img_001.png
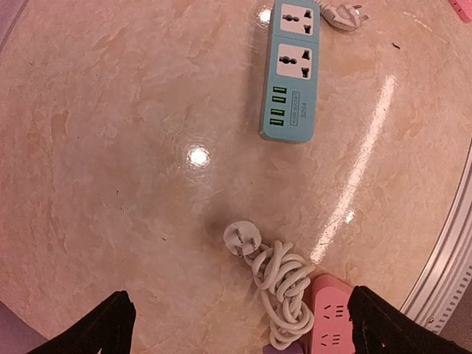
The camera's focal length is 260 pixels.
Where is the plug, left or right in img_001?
right
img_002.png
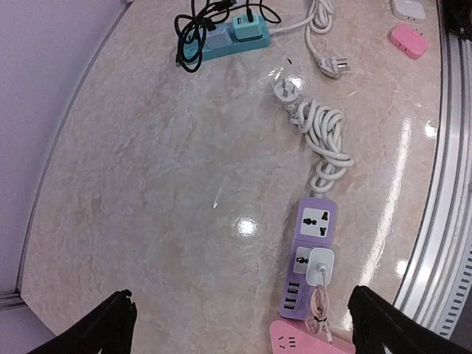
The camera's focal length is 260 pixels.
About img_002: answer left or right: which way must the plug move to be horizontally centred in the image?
left
